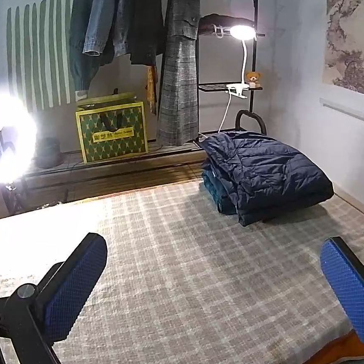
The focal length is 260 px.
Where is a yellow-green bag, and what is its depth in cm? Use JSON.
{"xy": [112, 133], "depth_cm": 119.0}
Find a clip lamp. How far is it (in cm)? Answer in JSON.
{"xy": [243, 32], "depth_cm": 103.3}
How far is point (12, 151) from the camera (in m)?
0.72
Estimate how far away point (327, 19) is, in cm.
115.3
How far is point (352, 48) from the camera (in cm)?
106.7
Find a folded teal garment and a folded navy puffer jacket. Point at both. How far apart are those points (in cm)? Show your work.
Folded teal garment: at (216, 188), depth: about 73.7 cm
Folded navy puffer jacket: at (269, 175), depth: about 65.1 cm
Gap in the image plane: about 13.6 cm
Depth gap = 73.7 - 65.1 = 8.6 cm
Straight-line distance = sqrt(gap in the image plane^2 + depth gap^2) = sqrt(13.6^2 + 8.6^2) = 16.1 cm
